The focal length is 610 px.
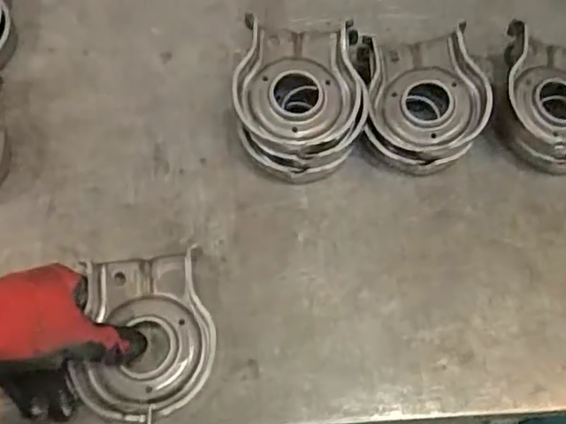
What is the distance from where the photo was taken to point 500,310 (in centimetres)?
48.2

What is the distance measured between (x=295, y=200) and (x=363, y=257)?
77 millimetres

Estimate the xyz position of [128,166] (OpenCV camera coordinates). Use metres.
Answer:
(-0.133, -0.039, 0.533)

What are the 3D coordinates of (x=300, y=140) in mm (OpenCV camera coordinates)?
(14, -59, 500)

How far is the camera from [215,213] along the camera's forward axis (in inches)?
20.41

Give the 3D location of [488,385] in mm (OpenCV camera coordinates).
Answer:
(157, 133, 457)

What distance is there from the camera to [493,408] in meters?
0.451

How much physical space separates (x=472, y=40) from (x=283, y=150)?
258 mm

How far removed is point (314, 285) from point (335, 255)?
0.032 metres

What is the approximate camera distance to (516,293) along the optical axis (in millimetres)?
490

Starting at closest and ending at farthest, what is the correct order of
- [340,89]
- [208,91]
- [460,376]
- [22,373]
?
1. [22,373]
2. [460,376]
3. [340,89]
4. [208,91]

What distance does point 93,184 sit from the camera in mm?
524

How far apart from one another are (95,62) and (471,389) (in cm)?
44.4

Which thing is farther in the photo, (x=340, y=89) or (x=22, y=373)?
(x=340, y=89)

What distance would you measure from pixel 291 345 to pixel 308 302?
3.7 centimetres

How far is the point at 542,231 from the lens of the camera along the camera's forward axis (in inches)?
20.21

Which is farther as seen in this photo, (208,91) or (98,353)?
(208,91)

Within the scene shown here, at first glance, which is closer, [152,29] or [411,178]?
[411,178]

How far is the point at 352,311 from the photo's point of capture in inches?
18.85

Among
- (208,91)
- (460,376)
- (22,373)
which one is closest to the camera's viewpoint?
(22,373)

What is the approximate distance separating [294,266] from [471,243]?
15.1 cm

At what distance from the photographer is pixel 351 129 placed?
501 millimetres

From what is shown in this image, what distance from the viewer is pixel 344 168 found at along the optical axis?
0.535m
